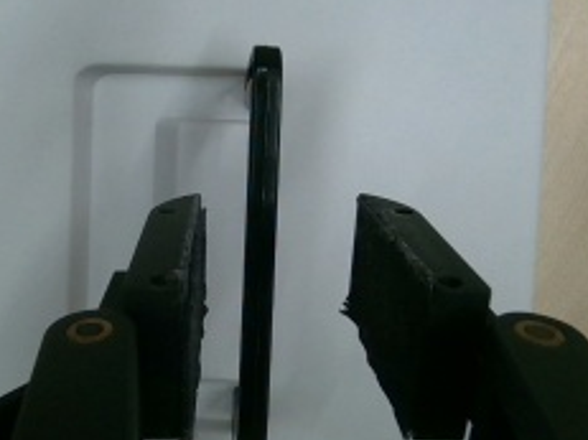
Find the distance between the surface at (154, 202) and the camera.
A: 8.4cm B: 16.5cm
Answer: B
How far does the camera sit from the surface at (505, 301)?
A: 9.5cm B: 17.3cm
Answer: B
What is the distance between the camera and the surface at (479, 95)?
A: 10.4cm B: 6.4cm C: 27.0cm D: 16.7cm
Answer: D
How far do you reckon the surface at (574, 29) is from the surface at (505, 301)?
A: 9.9cm B: 17.4cm
Answer: A
Report the depth value at the surface at (574, 29).
A: 19.8cm B: 42.0cm
Answer: A
is the camera less than 20cm away from the surface at (179, 174)
A: No B: Yes
Answer: B
How far does the camera sit from the surface at (258, 151)?
A: 13.8cm B: 9.5cm
Answer: B
What's the as-the-crow-flies distance from the surface at (479, 95) to the surface at (154, 202)?
A: 16.0cm B: 10.2cm C: 6.4cm D: 4.1cm
Answer: B
